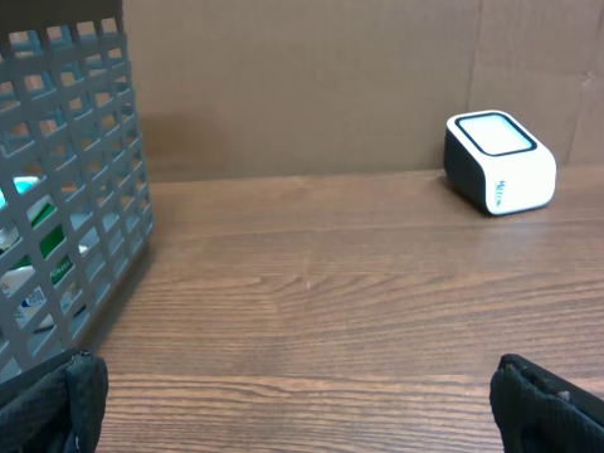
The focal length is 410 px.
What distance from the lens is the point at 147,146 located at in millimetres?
644

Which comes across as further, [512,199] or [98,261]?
[512,199]

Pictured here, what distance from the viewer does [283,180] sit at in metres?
0.62

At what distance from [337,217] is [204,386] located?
0.886 feet

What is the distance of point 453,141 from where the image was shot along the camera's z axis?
500 mm

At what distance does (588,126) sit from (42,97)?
637 millimetres

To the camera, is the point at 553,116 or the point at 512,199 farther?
the point at 553,116

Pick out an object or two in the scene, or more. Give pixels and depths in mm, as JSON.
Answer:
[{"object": "scanner", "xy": [500, 162], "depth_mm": 454}, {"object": "basket wall", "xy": [22, 224], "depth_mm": 229}]

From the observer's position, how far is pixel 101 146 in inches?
12.36

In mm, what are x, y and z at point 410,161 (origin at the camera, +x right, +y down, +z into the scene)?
(161, -96, 611)

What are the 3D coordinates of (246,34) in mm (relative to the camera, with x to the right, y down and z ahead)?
(-75, -257, 545)

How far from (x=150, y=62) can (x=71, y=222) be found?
386 mm

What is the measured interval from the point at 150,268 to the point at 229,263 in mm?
87

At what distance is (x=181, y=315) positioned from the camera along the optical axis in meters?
0.37

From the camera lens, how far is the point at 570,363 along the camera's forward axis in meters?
0.29

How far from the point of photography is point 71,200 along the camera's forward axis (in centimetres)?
27.5

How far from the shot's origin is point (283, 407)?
0.919 ft

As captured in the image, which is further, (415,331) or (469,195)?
(469,195)
